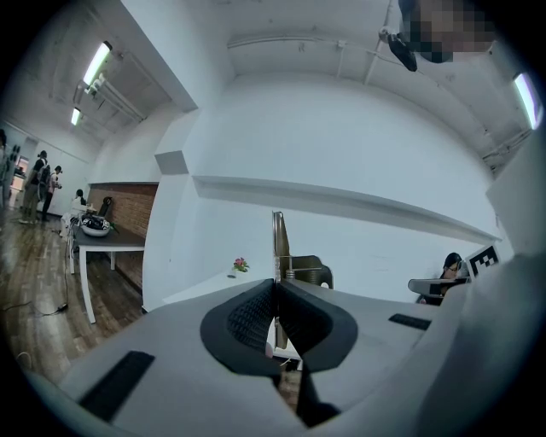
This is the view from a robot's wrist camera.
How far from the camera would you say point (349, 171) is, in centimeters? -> about 82.8 centimeters
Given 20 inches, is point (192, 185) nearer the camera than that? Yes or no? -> no
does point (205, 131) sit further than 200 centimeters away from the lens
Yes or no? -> no
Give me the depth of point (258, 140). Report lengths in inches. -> about 37.7 inches
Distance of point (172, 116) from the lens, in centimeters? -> about 136.2 centimeters
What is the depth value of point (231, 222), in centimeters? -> about 104.3 centimeters
